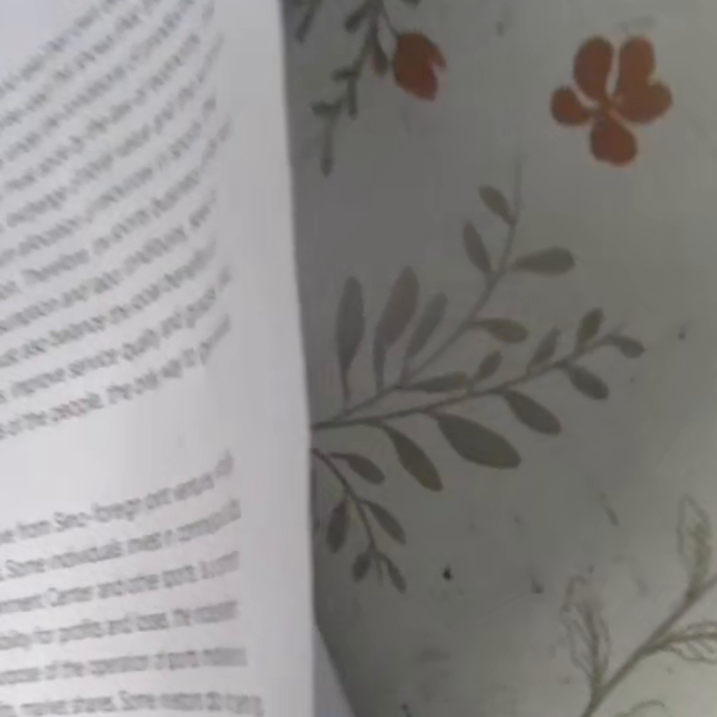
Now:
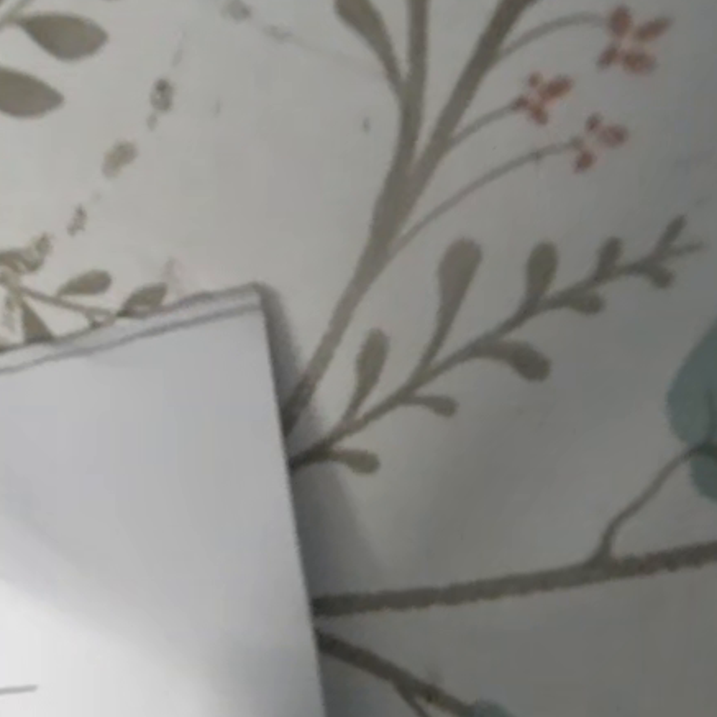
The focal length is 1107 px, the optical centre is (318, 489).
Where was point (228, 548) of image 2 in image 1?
out of view
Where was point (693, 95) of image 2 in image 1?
out of view
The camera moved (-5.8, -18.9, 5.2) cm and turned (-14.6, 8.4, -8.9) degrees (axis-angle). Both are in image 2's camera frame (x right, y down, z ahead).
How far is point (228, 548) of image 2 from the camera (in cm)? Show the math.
In image 1: out of view, so can't triangulate
Depth ≈ 10.7 cm
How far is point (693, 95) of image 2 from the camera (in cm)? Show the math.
In image 1: out of view, so can't triangulate
Depth ≈ 8.8 cm
